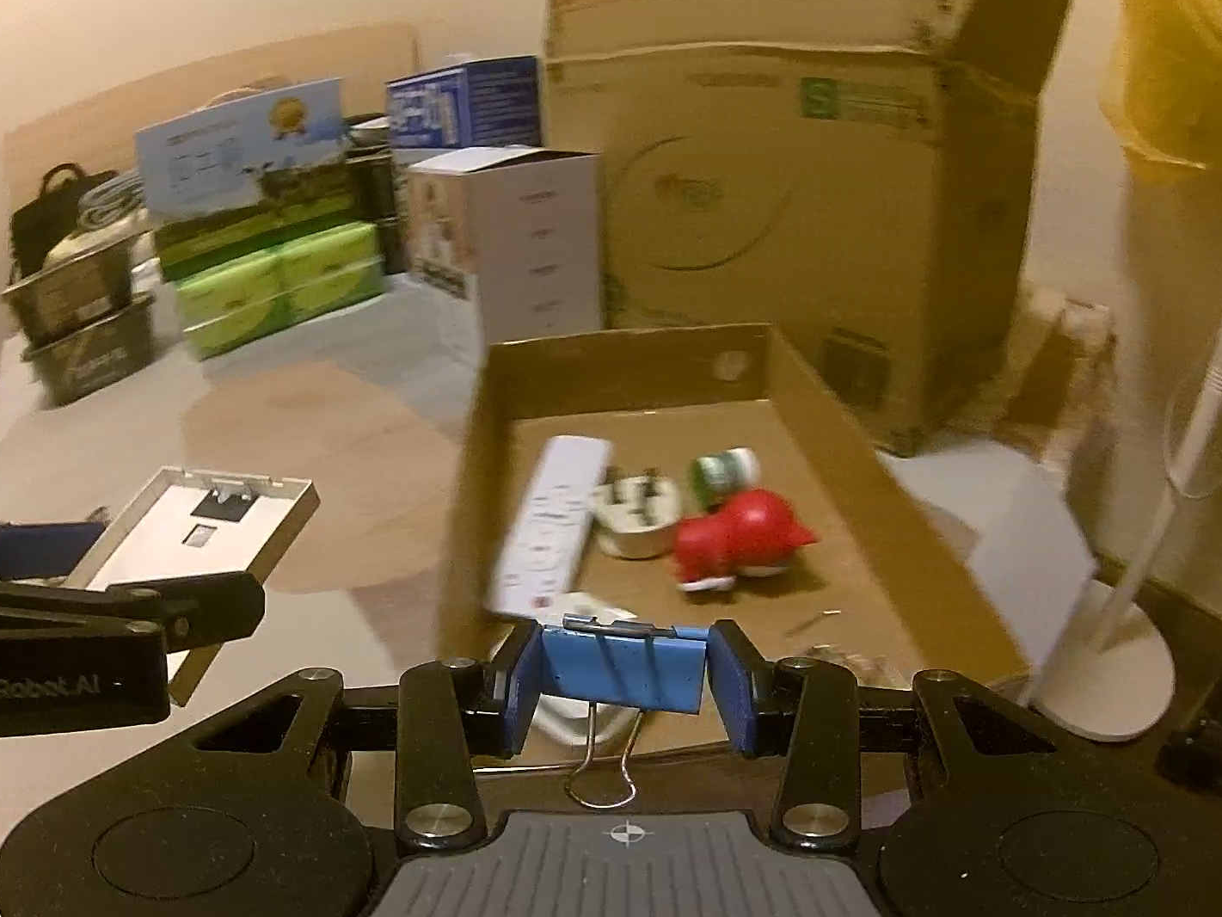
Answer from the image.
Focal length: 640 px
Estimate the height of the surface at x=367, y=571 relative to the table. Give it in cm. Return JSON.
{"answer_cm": 0.0}

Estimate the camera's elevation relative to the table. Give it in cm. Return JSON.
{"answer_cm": 24.3}

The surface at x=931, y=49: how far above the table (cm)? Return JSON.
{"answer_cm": 27.5}

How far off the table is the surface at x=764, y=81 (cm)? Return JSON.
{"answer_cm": 24.2}

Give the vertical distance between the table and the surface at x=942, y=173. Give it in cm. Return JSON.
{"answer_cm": 19.8}

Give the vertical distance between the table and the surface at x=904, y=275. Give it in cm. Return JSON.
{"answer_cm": 12.8}

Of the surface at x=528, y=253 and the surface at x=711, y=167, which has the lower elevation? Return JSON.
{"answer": "surface at x=528, y=253"}

